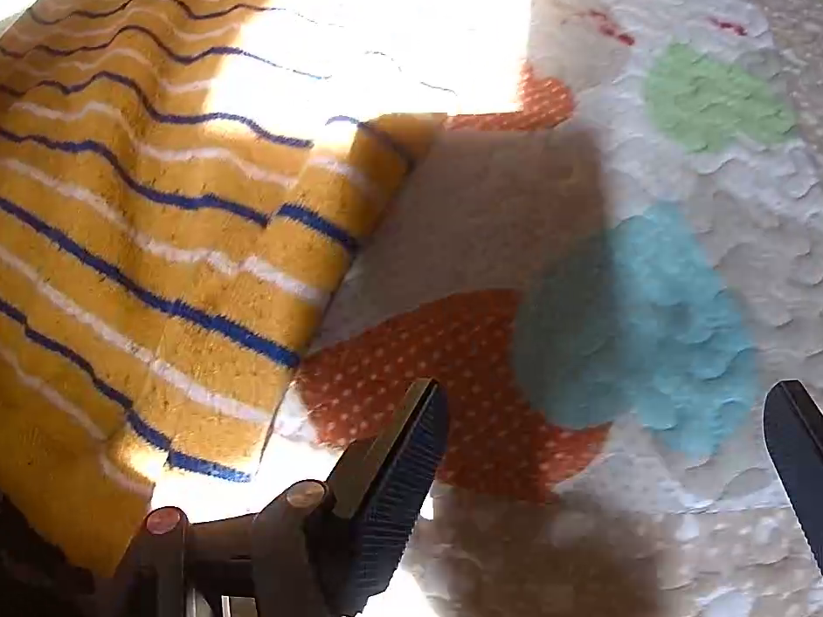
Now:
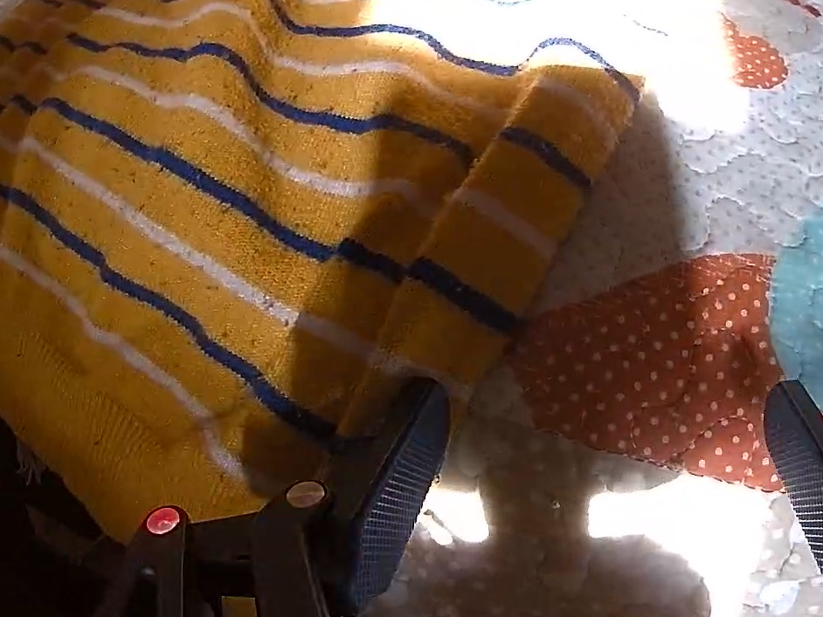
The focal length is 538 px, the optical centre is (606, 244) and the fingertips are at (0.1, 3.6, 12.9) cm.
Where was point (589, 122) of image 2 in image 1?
[353, 189]
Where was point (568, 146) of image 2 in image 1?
[331, 212]
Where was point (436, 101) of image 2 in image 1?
[246, 180]
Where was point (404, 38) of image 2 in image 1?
[231, 124]
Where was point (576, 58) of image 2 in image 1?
[348, 132]
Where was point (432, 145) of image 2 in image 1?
[240, 218]
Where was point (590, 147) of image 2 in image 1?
[355, 210]
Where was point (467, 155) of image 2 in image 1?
[264, 224]
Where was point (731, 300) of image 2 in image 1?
[476, 332]
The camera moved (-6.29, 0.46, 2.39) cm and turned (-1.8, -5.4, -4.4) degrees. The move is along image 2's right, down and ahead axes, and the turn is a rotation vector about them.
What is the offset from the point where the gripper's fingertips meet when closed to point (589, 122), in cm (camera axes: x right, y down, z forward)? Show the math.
Match in image 1: (353, 189)
Lens distortion: too large to triangulate
Depth ~ 15.0 cm
Right of the camera = (x - centre x) * depth / focal length = (589 - 606) * 15.0 / 538 = -0.5 cm
Down from the camera = (y - centre y) * depth / focal length = (122 - 244) * 15.0 / 538 = -3.4 cm
Offset = (right, down, depth) - fingertips = (-0.5, -3.4, 15.0) - (0.1, 3.6, 12.9) = (-0.6, -7.0, 2.1) cm
Between the fingers? no
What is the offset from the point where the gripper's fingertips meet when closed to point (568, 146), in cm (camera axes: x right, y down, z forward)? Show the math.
Match in image 1: (331, 212)
Lens distortion: too large to triangulate
Depth ~ 14.3 cm
Right of the camera = (x - centre x) * depth / focal length = (568 - 606) * 14.3 / 538 = -1.0 cm
Down from the camera = (y - centre y) * depth / focal length = (146 - 244) * 14.3 / 538 = -2.6 cm
Offset = (right, down, depth) - fingertips = (-1.0, -2.6, 14.3) - (0.1, 3.6, 12.9) = (-1.1, -6.2, 1.4) cm
Between the fingers? no
